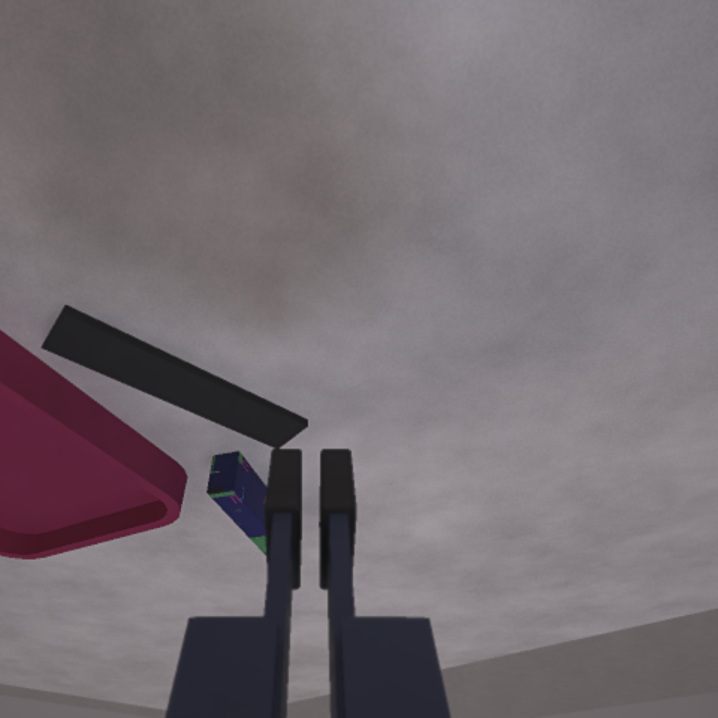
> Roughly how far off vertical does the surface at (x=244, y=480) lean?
0°.
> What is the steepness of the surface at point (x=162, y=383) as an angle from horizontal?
0°.
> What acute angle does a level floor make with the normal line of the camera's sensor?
43°.
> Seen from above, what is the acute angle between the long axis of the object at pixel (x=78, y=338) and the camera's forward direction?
46°.
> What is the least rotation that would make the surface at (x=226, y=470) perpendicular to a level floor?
0°.
